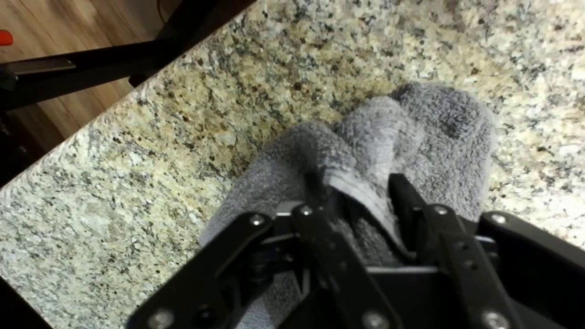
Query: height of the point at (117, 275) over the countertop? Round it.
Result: Its height is 0 cm.
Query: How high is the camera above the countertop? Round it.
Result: It's 28 cm up.
